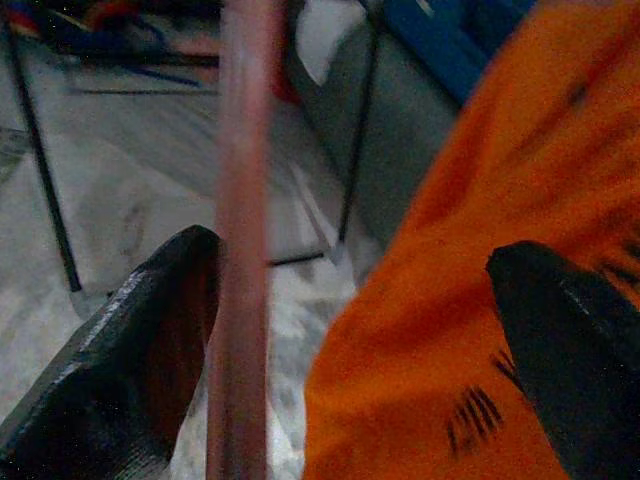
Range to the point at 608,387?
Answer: Roughly 0.063 metres
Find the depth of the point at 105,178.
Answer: Roughly 0.917 metres
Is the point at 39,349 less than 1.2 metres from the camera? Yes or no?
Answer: Yes
